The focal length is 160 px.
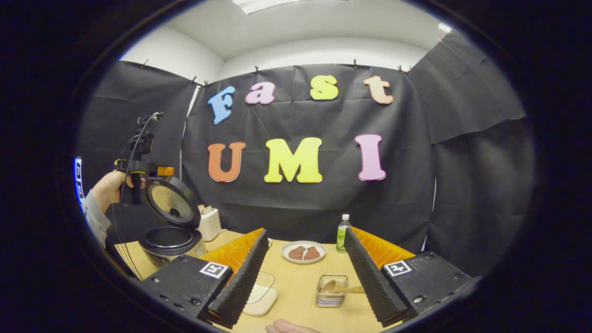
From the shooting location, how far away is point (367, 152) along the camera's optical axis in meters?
0.871

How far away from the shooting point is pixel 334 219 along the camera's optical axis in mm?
867

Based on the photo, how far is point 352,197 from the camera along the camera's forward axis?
0.859 meters

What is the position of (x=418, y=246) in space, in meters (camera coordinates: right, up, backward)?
(0.849, -0.625, -0.681)

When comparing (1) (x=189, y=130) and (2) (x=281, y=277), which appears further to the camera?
(1) (x=189, y=130)

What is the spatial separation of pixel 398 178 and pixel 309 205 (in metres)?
0.585

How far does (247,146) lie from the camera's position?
3.285ft

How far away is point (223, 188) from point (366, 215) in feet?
3.111

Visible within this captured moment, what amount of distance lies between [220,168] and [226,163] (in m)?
0.062

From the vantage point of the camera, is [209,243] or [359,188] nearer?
[209,243]

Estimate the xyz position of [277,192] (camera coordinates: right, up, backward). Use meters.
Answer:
(-0.111, -0.178, -0.938)

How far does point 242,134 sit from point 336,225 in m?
0.913

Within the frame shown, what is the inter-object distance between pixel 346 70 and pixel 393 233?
1.382m

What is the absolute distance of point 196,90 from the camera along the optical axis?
1.125 metres

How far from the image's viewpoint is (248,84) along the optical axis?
1.071 metres

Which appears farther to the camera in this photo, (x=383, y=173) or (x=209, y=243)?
(x=383, y=173)

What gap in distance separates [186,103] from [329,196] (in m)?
1.464

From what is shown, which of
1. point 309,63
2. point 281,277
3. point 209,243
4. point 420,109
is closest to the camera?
point 281,277

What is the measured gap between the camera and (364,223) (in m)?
0.828

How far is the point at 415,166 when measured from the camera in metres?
0.777

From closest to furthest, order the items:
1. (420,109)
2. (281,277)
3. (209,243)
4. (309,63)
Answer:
(281,277), (209,243), (420,109), (309,63)

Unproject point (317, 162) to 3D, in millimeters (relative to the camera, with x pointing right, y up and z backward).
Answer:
(132, 28, -933)

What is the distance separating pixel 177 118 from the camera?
38.04 inches
